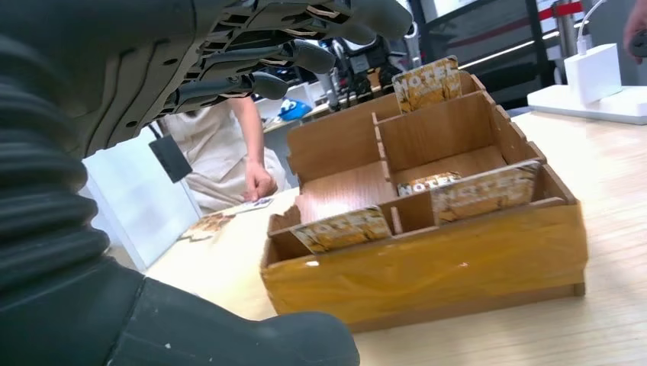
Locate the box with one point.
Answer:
(427, 260)

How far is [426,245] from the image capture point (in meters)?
0.186

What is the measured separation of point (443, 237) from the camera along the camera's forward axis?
183 mm
